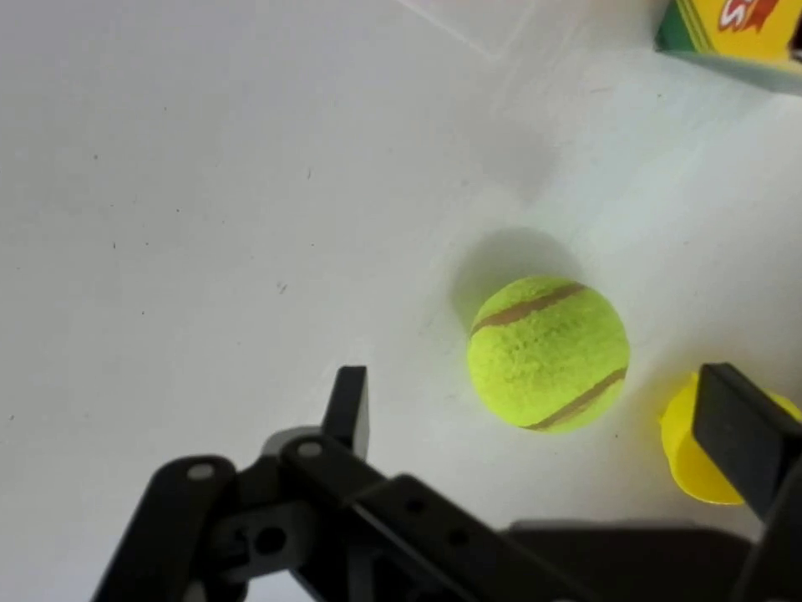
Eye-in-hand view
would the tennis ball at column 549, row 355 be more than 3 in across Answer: nope
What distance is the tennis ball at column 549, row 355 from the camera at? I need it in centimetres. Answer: ~22.8 cm
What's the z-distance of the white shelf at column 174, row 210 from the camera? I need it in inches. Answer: ~9.8 in
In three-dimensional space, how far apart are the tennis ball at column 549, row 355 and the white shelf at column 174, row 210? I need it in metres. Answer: ~0.160 m
